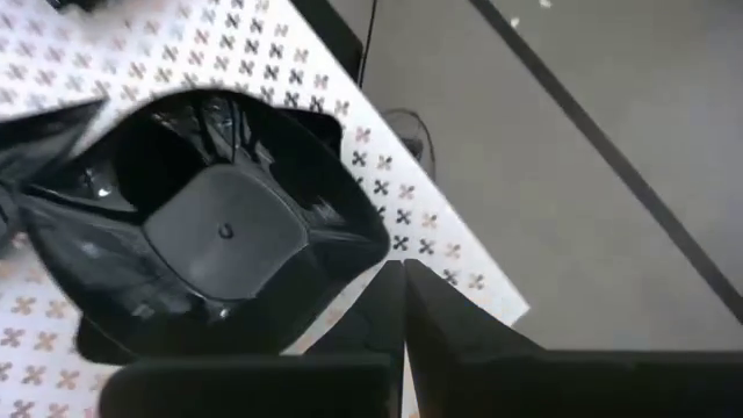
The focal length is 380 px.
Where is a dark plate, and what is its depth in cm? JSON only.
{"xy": [202, 244], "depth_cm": 14.6}
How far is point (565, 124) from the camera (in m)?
1.341
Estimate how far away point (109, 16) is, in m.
0.167
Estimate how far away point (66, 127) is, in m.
0.148
